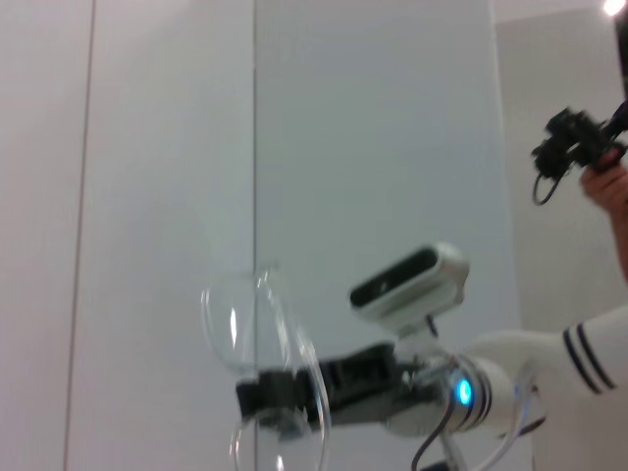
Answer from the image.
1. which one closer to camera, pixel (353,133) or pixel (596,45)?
pixel (353,133)
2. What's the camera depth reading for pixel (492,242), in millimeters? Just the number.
809
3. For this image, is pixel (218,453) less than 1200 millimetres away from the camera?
yep
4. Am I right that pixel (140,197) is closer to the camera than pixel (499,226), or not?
yep
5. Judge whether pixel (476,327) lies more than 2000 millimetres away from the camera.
nope
